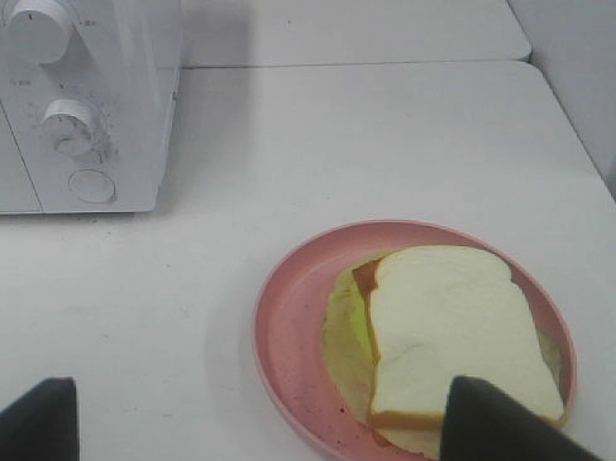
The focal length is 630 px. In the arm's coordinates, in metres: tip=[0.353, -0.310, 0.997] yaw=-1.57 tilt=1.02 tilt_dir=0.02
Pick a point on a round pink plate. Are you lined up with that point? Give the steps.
Round pink plate: at (294, 296)
Spot straight below the gripper: below the image
Offset right in the image: about 0.022 m
Offset up in the image: about 0.216 m
Image right, in the arm's axes = (cos(yaw), sin(yaw)) = (cos(-1.57), sin(-1.57)) = (0.001, -1.000)
Image up, in the arm's axes = (-sin(yaw), cos(yaw)) = (1.000, 0.001)
Move = offset right * image right + offset up * image up = 0.022 * (0.001, -1.000) + 0.216 * (1.000, 0.001) = (0.216, -0.022) m
New position = tip + move = (0.353, -0.310) + (0.216, -0.022) = (0.569, -0.332) m
Length of the move = sqrt(0.216^2 + (-0.022)^2) = 0.217 m
Lined up (within 0.02 m)? 0.217 >= 0.02, so no
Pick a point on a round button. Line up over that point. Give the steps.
Round button: at (89, 185)
Spot straight below the gripper: below the image
Offset right in the image: about -0.138 m
Offset up in the image: about 0.306 m
Image right, in the arm's axes = (cos(yaw), sin(yaw)) = (cos(-1.57), sin(-1.57)) = (0.001, -1.000)
Image up, in the arm's axes = (-sin(yaw), cos(yaw)) = (1.000, 0.001)
Move = offset right * image right + offset up * image up = -0.138 * (0.001, -1.000) + 0.306 * (1.000, 0.001) = (0.306, 0.138) m
New position = tip + move = (0.353, -0.310) + (0.306, 0.138) = (0.659, -0.172) m
Length of the move = sqrt(0.306^2 + 0.138^2) = 0.336 m
Already lined up (within 0.02 m)? 0.336 >= 0.02, so no
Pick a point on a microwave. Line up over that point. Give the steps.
Microwave: at (15, 96)
Spot straight below the gripper: below the image
Offset right in the image: about -0.171 m
Offset up in the image: about 0.313 m
Image right, in the arm's axes = (cos(yaw), sin(yaw)) = (cos(-1.57), sin(-1.57)) = (0.001, -1.000)
Image up, in the arm's axes = (-sin(yaw), cos(yaw)) = (1.000, 0.001)
Move = offset right * image right + offset up * image up = -0.171 * (0.001, -1.000) + 0.313 * (1.000, 0.001) = (0.313, 0.171) m
New position = tip + move = (0.353, -0.310) + (0.313, 0.171) = (0.666, -0.139) m
Length of the move = sqrt(0.313^2 + 0.171^2) = 0.357 m
Already lined up (within 0.02 m)? 0.357 >= 0.02, so no
